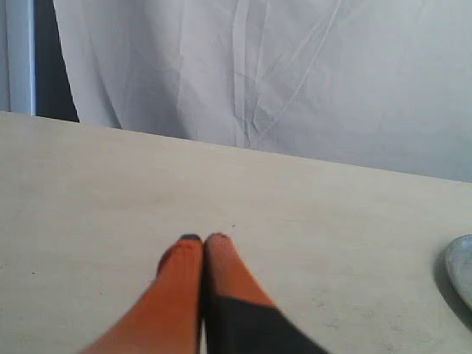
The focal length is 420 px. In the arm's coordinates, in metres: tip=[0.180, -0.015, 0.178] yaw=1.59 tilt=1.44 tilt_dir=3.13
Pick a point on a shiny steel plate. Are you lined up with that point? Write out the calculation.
Shiny steel plate: pixel (463, 267)
Going straight down, the gripper lands: below the image
Error right in the image ≈ 0.303 m
Error up in the image ≈ 0.235 m
Image right, in the arm's axes = (cos(yaw), sin(yaw)) = (cos(1.59), sin(1.59)) = (-0.019, 1.000)
Image up, in the arm's axes = (-sin(yaw), cos(yaw)) = (-1.000, -0.019)
Move = error right · image right + error up · image up = 0.303 · (-0.019, 1.000) + 0.235 · (-1.000, -0.019) = (-0.241, 0.299) m
New position = tip + move = (0.180, -0.015) + (-0.241, 0.299) = (-0.061, 0.284) m
Length of the move = √((-0.241)² + 0.299²) = 0.384 m
Lined up (within 0.02 m)? 0.384 ≥ 0.02, so no
